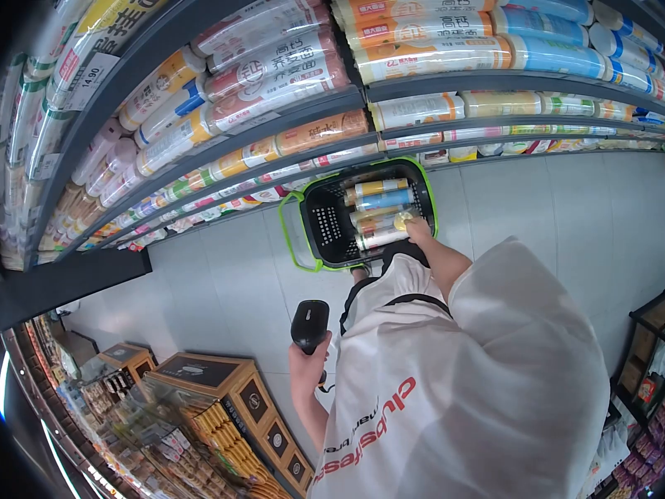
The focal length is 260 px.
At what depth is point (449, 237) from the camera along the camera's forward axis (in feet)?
4.387

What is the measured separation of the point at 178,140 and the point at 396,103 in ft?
1.687

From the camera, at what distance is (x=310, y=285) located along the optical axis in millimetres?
1540

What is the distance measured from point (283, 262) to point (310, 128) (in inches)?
43.16

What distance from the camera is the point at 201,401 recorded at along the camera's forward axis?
1.291 m

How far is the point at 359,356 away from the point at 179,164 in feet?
1.707

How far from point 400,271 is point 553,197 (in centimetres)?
142.1

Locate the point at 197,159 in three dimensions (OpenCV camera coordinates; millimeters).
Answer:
(-294, -190, 466)

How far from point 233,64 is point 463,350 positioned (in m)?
0.558

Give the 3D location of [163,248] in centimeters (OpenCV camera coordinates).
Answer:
(-158.5, -0.4, 198.9)

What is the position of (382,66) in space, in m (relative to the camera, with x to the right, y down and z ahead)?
(0.065, -0.257, 0.283)

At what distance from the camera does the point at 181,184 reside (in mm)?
753

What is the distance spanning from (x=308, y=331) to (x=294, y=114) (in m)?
0.376

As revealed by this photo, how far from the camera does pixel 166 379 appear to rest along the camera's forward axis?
148.8 centimetres

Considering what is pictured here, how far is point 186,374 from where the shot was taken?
1.672 m

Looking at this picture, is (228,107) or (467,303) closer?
(467,303)

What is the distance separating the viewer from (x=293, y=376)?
1.282ft

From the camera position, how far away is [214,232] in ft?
5.675

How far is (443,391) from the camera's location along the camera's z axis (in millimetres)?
181
